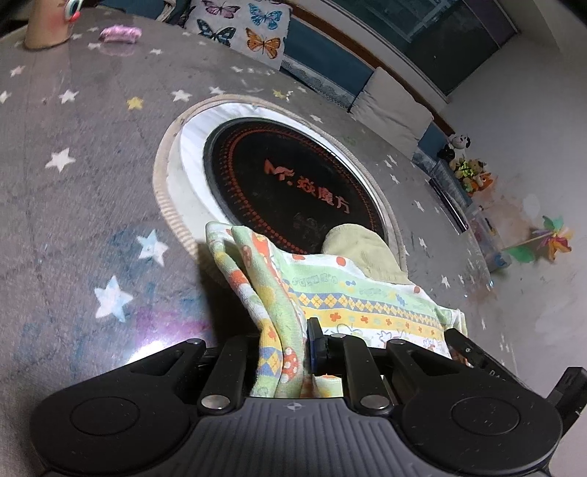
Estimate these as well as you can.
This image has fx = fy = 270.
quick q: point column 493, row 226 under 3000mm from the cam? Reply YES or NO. YES.
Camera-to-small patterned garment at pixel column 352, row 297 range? ~191mm.
